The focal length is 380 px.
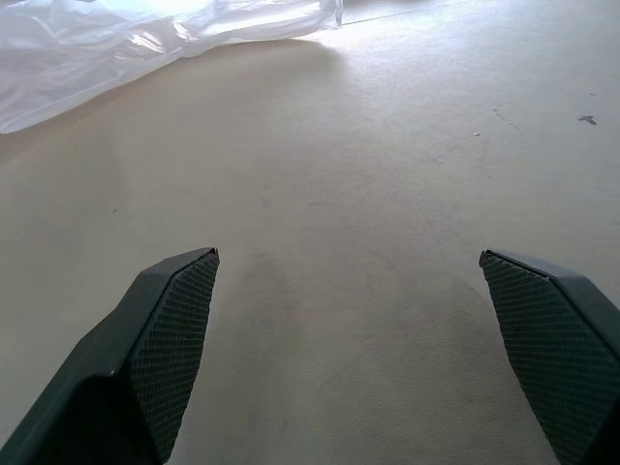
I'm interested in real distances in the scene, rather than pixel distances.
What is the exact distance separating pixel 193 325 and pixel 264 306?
3.3 centimetres

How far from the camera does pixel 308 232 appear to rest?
0.132 m

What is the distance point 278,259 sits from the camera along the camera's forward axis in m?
0.125

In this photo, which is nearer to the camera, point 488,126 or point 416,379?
point 416,379

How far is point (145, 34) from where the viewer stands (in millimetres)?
208

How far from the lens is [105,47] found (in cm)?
19.9

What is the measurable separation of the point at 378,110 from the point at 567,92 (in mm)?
83

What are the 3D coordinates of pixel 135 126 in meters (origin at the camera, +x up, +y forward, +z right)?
(0.053, 0.185, -0.086)

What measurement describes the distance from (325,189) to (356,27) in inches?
5.34

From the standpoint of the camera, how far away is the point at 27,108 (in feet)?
0.611

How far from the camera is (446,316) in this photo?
106 millimetres

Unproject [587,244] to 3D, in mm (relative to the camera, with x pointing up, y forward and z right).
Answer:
(-3, 116, 84)

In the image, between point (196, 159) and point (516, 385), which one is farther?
point (196, 159)

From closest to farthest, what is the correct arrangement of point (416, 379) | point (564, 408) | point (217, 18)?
point (564, 408) < point (416, 379) < point (217, 18)

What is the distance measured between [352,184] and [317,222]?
0.075 ft

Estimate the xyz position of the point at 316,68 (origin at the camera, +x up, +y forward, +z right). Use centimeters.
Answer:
(8.9, 20.3, 0.2)

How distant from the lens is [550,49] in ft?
0.631

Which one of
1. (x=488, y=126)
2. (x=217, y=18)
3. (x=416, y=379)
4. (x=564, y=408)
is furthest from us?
(x=217, y=18)

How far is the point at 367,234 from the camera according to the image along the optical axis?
0.129 metres

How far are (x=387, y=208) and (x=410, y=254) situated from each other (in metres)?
0.021

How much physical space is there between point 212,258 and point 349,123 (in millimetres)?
102

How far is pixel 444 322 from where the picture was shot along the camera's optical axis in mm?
105

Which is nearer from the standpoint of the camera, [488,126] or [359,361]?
[359,361]
